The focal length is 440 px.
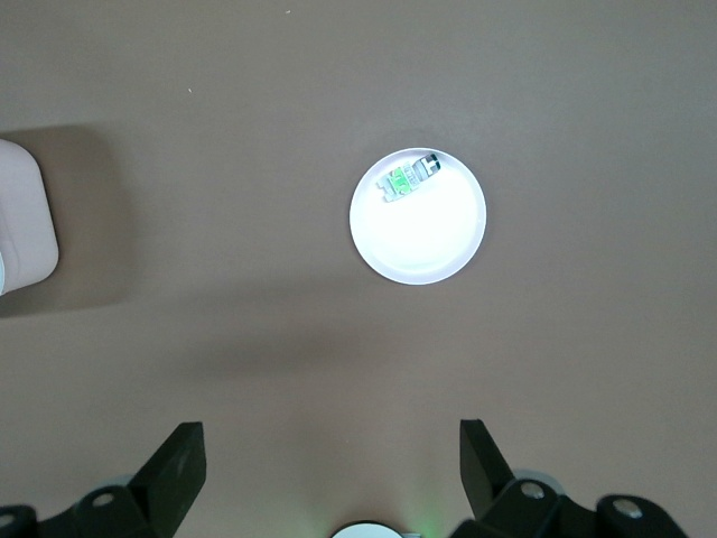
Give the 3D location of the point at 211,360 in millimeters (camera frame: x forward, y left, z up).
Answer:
(645, 223, -134)

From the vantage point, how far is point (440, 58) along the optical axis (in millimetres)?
571

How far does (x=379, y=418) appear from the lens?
2.144 ft

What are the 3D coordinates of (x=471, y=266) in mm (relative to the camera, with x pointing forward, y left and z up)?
(614, -156, 6)

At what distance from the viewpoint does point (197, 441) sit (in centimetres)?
14.5

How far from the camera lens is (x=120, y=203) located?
611 mm

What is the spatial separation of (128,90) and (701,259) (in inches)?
32.69

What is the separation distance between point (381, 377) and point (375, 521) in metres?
0.24

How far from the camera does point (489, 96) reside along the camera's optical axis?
1.894 ft

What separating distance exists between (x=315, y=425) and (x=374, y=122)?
45.0 centimetres

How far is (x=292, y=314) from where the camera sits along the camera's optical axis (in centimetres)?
63.1

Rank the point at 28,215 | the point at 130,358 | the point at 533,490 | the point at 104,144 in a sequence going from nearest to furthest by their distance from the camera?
the point at 533,490
the point at 28,215
the point at 104,144
the point at 130,358

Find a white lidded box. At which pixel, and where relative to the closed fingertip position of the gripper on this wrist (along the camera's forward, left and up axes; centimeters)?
(22,224), offset (37.9, 41.7, 11.8)

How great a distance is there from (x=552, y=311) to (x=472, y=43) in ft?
1.26

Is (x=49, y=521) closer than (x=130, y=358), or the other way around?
(x=49, y=521)

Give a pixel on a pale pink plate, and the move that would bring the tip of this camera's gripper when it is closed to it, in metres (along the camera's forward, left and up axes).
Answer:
(420, 241), offset (0.442, -0.094, 0.100)

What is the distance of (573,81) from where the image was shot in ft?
1.88

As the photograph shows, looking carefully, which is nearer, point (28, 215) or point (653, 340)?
point (28, 215)

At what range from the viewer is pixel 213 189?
60.5 cm
